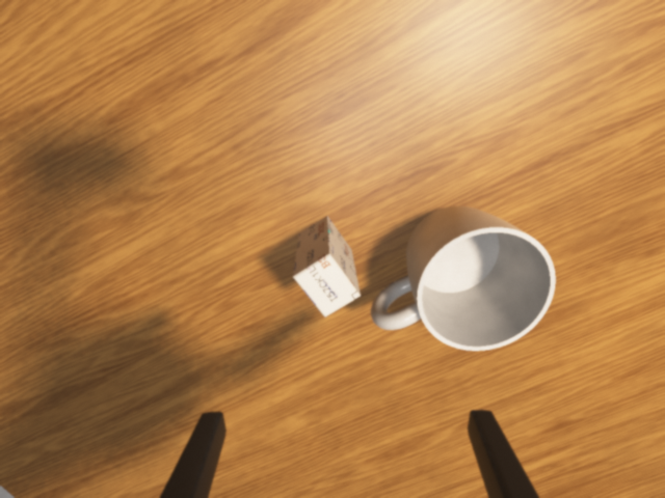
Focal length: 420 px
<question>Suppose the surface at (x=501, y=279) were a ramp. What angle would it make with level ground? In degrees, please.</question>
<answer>82 deg</answer>
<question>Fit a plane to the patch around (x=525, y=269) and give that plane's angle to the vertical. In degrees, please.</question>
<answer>5 deg</answer>
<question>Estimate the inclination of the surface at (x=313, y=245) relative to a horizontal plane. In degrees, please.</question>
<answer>90 deg</answer>
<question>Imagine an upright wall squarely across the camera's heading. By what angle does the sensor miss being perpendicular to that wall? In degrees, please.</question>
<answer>22 deg</answer>
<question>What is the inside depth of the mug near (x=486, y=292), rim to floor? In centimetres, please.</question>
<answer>6 centimeters</answer>
